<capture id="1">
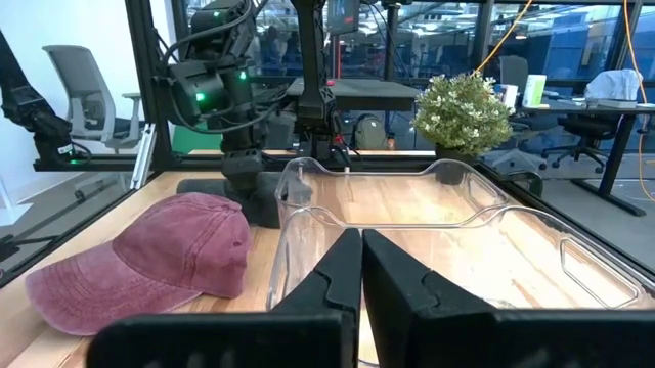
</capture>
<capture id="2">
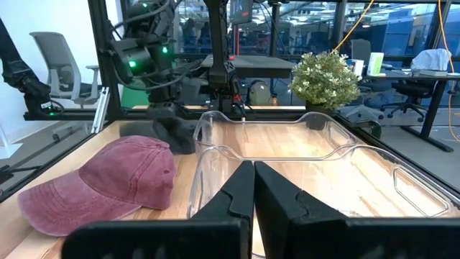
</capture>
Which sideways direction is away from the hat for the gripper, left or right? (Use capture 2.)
right

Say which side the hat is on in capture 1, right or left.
left

